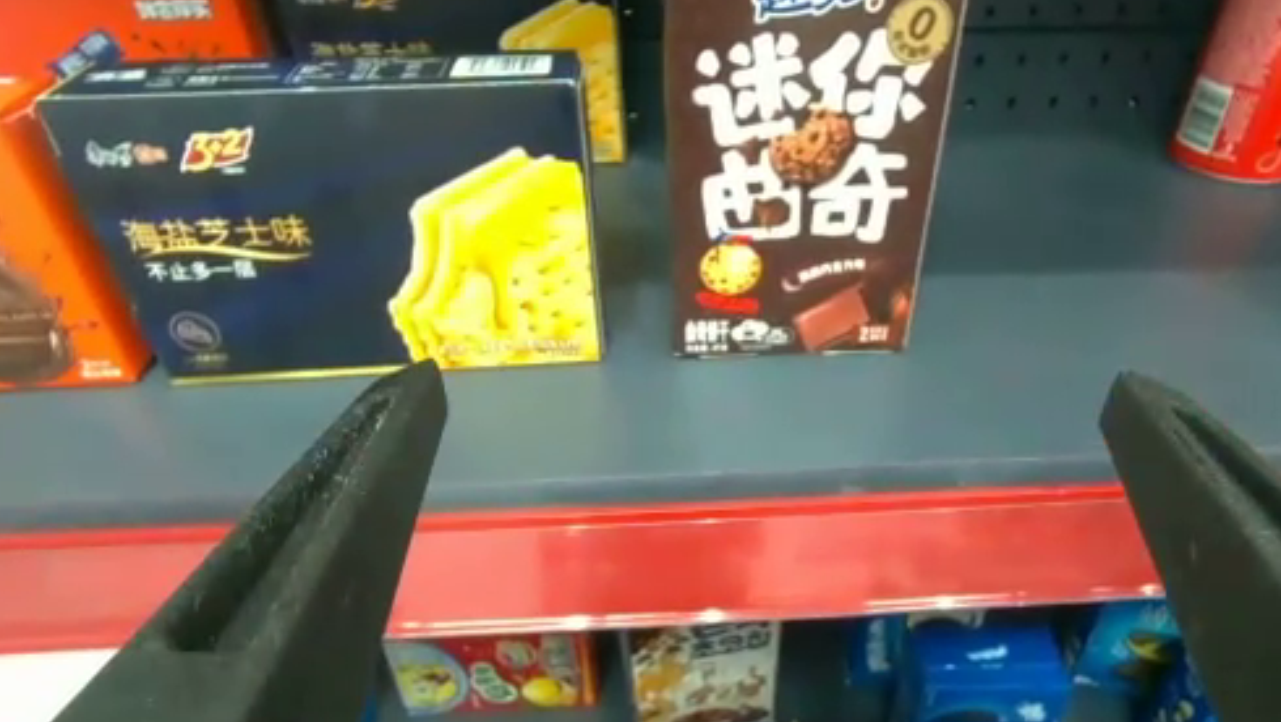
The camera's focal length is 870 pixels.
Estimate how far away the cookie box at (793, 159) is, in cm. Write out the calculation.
True span ≈ 8.8 cm
Opposite edges: (670, 159), (937, 159)
Span in pixels = 937 - 670 = 267 px
Distance = focal length · true span / span in pixels = 870 · 8.8 / 267 = 28.7 cm
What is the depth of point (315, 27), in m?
0.40
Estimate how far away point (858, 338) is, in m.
0.33
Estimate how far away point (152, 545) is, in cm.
26.2
